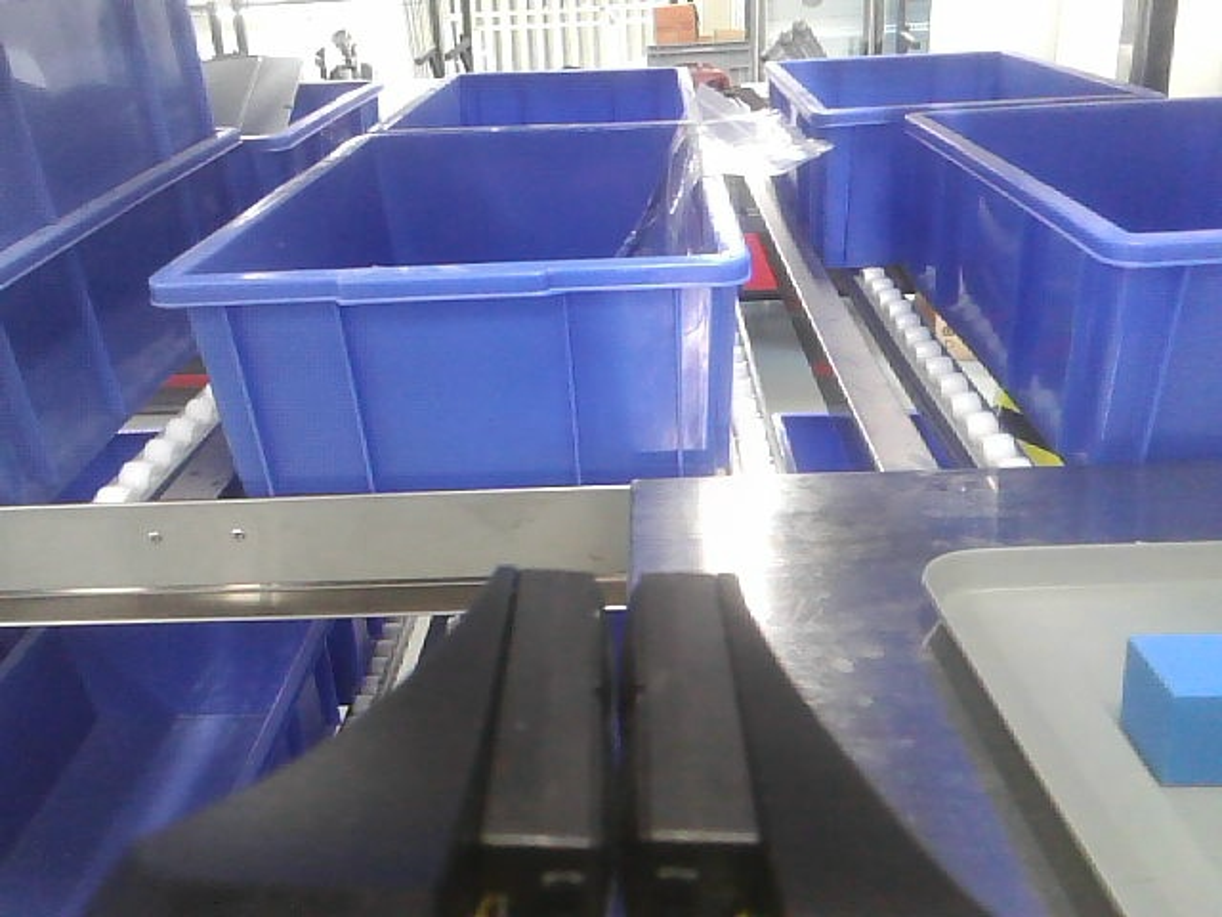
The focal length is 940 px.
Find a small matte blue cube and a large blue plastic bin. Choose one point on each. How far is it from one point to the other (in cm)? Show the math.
Small matte blue cube: pixel (1173, 669), depth ≈ 30.8 cm
Large blue plastic bin: pixel (430, 316), depth ≈ 55.4 cm
Offset in the image plane ≈ 31.6 cm
Depth offset = 55.4 − 30.8 = 24.6 cm
Distance = √(offset in the image plane² + depth offset²) = √(31.6² + 24.6²) = 40.0 cm
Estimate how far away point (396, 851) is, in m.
0.063
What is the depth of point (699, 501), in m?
0.542
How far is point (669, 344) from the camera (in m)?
0.562
